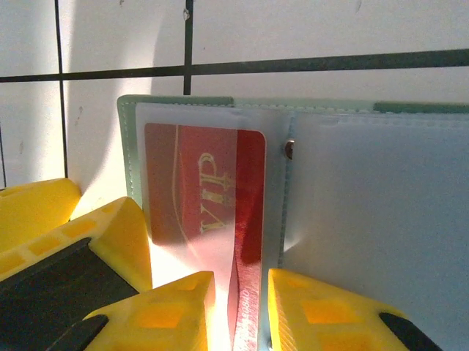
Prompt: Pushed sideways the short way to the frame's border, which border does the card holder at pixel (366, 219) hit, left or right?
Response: Right

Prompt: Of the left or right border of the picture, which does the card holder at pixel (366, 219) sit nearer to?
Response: Right

